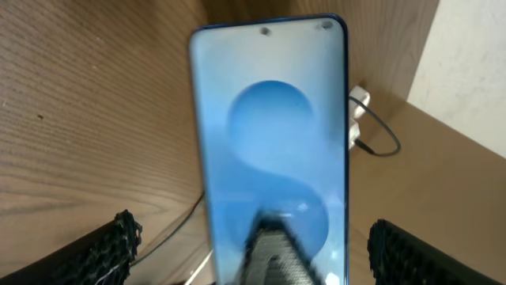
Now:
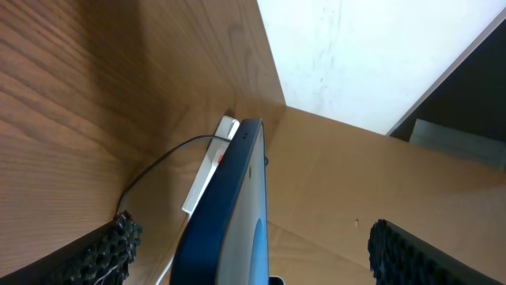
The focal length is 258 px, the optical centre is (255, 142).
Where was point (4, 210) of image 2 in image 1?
[163, 96]
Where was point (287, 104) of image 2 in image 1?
[408, 98]
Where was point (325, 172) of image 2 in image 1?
[430, 189]
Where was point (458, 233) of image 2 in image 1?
out of view
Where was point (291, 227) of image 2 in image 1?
[367, 232]
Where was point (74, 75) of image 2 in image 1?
out of view
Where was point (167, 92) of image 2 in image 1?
hidden
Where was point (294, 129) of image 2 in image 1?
[407, 130]
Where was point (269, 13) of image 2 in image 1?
out of view
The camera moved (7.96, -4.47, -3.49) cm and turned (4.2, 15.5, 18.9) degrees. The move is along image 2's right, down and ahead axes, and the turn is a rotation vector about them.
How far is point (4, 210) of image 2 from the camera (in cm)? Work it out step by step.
Same point in image 1: (163, 96)
Lens distortion: small
Without the rotation = (163, 96) rotated by (-4.2, -15.5, -18.9) degrees = (67, 159)
Disparity in x = 67 - 4 = 63 px
Pixels from centre = 67 - 255 = -188 px
Depth = (focal length · move right - pixels from centre · move ahead) / disparity = (258 · 7.96 - (-188) · (-3.49)) / 63 = (2053.68 - 656.12) / 63 = 1397.56 / 63 = 22.2 cm
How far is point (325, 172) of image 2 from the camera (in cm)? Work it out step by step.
Same point in image 1: (430, 189)
Lens distortion: small
Without the rotation = (430, 189) rotated by (-4.2, -15.5, -18.9) degrees = (352, 159)
Disparity in x = 352 - 325 = 27 px
Pixels from centre = 352 - 255 = 97 px
Depth = (focal length · move right - pixels from centre · move ahead) / disparity = (258 · 7.96 - 97 · (-3.49)) / 27 = (2053.68 - (-338.53)) / 27 = 2392.21 / 27 = 88.6 cm
